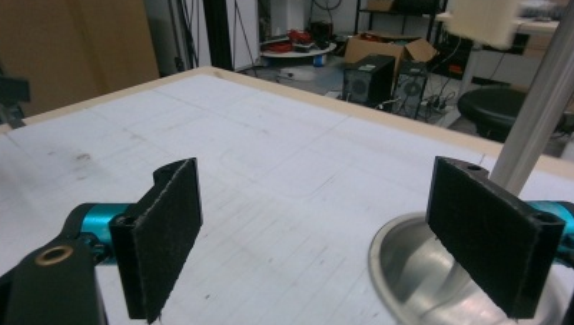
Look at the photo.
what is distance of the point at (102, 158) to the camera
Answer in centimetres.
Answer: 41.3
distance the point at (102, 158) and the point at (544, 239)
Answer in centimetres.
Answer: 46.2
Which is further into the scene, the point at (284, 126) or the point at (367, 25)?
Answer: point at (367, 25)
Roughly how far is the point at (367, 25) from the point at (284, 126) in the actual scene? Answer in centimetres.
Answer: 324.4
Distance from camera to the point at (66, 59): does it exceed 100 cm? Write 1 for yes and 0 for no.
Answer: 1
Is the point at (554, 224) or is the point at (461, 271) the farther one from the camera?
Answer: point at (461, 271)
